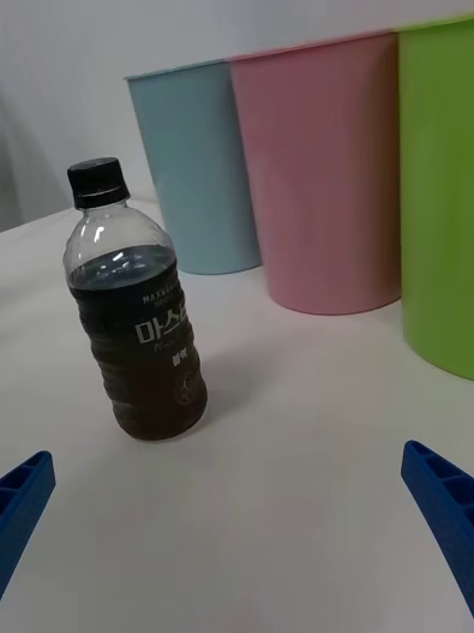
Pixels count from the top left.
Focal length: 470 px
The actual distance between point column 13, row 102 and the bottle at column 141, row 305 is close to 117.6 cm.
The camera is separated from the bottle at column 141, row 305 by 27.3 cm.
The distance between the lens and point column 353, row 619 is 20.6 cm.
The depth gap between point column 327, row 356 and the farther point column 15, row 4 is 57.0 cm.
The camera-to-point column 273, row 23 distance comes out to 53.0 cm.
